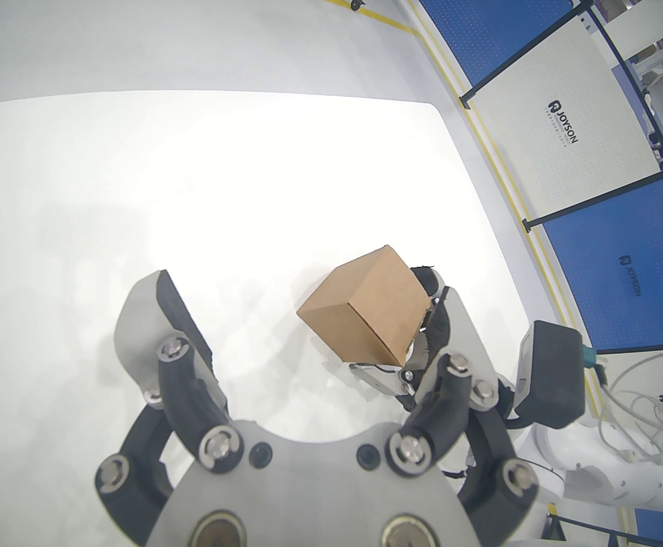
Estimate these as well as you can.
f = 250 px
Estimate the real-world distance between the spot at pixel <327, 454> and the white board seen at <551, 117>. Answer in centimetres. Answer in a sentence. The segment joining the spot at pixel <327, 454> and the white board seen at <551, 117> has a length of 314.8 cm.
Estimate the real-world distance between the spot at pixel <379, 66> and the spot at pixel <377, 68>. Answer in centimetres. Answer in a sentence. The segment joining the spot at pixel <379, 66> and the spot at pixel <377, 68> has a length of 4.8 cm.
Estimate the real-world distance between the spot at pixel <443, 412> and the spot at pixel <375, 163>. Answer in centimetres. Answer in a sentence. The segment joining the spot at pixel <443, 412> and the spot at pixel <375, 163> has a length of 39.4 cm.
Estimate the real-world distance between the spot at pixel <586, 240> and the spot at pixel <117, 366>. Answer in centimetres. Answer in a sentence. The segment joining the spot at pixel <586, 240> and the spot at pixel <117, 366> has a length of 326.9 cm.
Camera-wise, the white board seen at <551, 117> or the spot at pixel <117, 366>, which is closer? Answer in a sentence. Between the white board seen at <551, 117> and the spot at pixel <117, 366>, the lens is nearest to the spot at pixel <117, 366>.
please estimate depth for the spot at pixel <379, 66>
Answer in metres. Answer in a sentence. Seen from the camera, the spot at pixel <379, 66> lies at a depth of 1.803 m.
